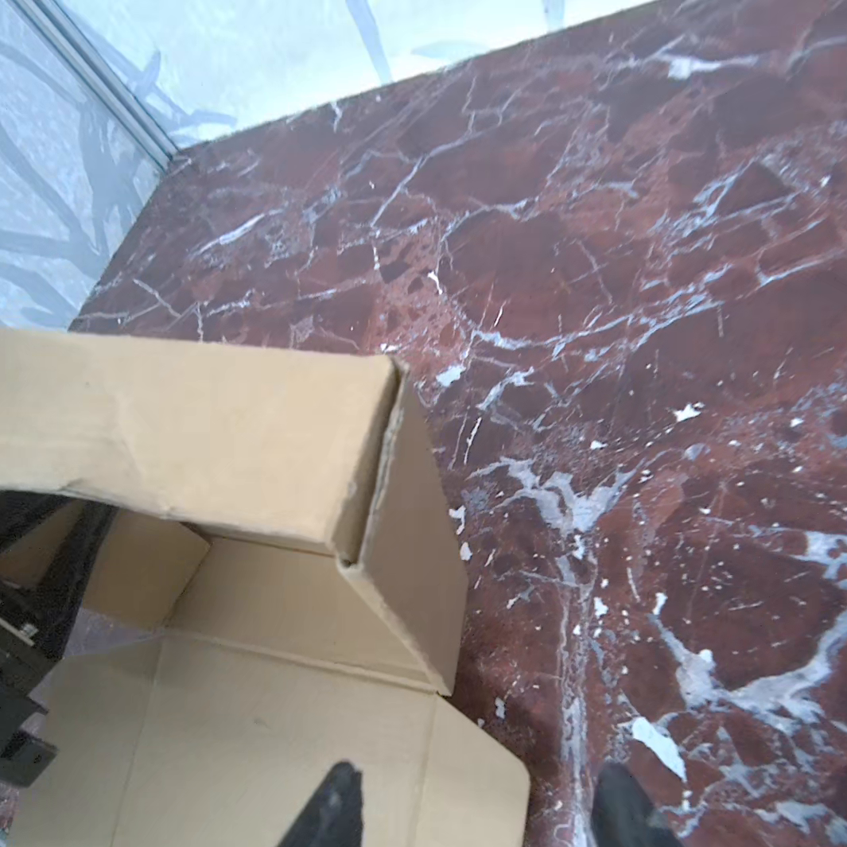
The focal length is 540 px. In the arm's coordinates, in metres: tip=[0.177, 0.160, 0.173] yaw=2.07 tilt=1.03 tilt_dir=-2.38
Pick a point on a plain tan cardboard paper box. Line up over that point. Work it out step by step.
Plain tan cardboard paper box: pixel (296, 667)
Where the gripper would land: (623, 796)
Gap right in the image: about -0.131 m
Gap up in the image: about 0.050 m
Image right, in the arm's axes = (cos(yaw), sin(yaw)) = (cos(2.07), sin(2.07)) = (-0.479, 0.878)
Image up, in the arm's axes = (-sin(yaw), cos(yaw)) = (-0.878, -0.479)
Move = gap right * image right + gap up * image up = -0.131 * (-0.479, 0.878) + 0.050 * (-0.878, -0.479) = (0.019, -0.139) m
New position = tip + move = (0.177, 0.160) + (0.019, -0.139) = (0.196, 0.021) m
Distance to move = sqrt(0.019^2 + (-0.139)^2) = 0.140 m
Lined up before moving (within 0.02 m)? 0.140 >= 0.02, so no
